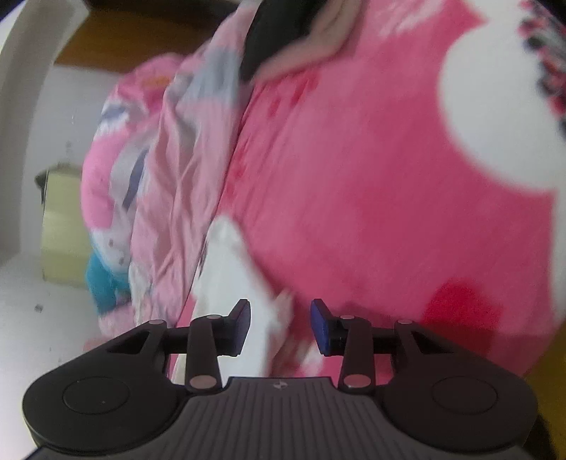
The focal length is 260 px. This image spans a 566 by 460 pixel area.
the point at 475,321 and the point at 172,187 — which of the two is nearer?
the point at 475,321

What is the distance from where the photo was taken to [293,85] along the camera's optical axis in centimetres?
31.4

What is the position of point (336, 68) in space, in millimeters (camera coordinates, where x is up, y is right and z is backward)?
(179, 56, -224)

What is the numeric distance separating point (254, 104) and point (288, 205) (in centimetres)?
29.7

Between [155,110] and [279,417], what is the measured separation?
883mm

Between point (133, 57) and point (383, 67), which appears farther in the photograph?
point (133, 57)

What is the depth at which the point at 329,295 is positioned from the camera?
0.181 m

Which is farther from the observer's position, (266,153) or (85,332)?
(85,332)

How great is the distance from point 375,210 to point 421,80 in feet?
0.310

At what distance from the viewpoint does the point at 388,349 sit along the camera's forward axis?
0.280 feet

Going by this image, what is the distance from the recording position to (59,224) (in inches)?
66.40

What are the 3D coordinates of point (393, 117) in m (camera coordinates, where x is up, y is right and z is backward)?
(0.084, 0.075, -0.150)

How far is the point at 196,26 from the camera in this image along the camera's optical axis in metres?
1.683

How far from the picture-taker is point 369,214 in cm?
16.1

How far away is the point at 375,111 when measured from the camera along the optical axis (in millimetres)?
167

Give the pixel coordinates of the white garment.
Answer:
[229, 283]

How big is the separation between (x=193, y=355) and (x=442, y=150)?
14.7cm

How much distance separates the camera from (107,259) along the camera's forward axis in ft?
2.788
